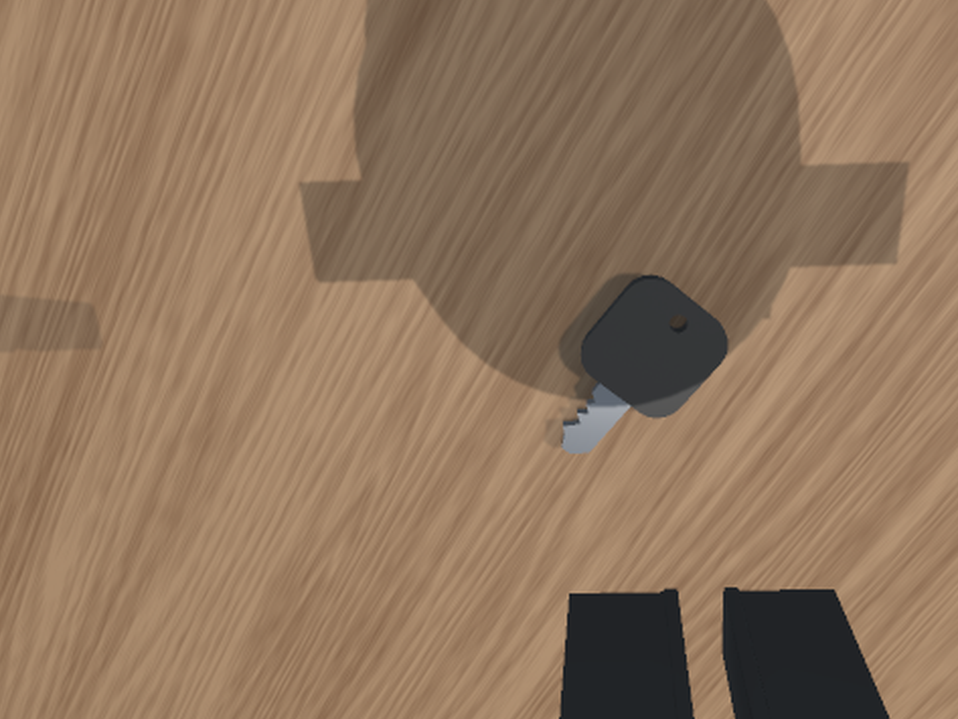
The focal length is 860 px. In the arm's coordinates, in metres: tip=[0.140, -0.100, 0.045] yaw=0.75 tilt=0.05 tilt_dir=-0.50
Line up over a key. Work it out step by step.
Key: pixel (645, 359)
Going straight down, the gripper lands at: (656, 371)
Offset right in the image ≈ -0.003 m
Offset up in the image ≈ 0.003 m
Image right, in the arm's axes = (cos(yaw), sin(yaw)) = (cos(0.75), sin(0.75)) = (0.732, 0.682)
Image up, in the arm's axes = (-sin(yaw), cos(yaw)) = (-0.682, 0.732)
Move = offset right · image right + offset up · image up = -0.003 · (0.732, 0.682) + 0.003 · (-0.682, 0.732) = (-0.004, 0.000) m
New position = tip + move = (0.140, -0.100) + (-0.004, 0.000) = (0.136, -0.100) m
Length of the move = √((-0.004)² + 0.000²) = 0.004 m
Lined up already (within 0.02 m)? 0.004 < 0.02, so yes
